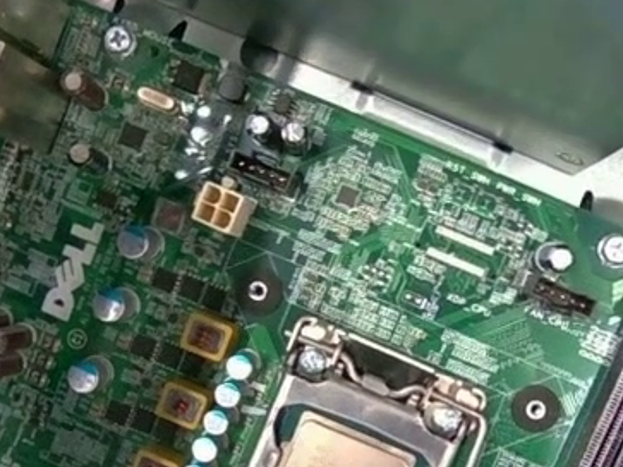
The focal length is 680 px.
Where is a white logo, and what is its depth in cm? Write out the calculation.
Location: (76, 260)
Endpoints: (53, 317), (88, 229)
Apparent size = sqrt((88 - 53)**2 + (317 - 229)**2) = 95 px
Real size ~ 2.4 cm
Distance from the camera = focal length * real size / apparent size = 680 * 2.4 / 95 = 17.2 cm
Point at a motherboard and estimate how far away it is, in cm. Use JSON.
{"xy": [282, 354], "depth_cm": 17.2}
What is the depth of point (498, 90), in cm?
13.7
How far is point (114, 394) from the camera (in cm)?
17.5
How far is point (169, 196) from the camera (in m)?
0.17
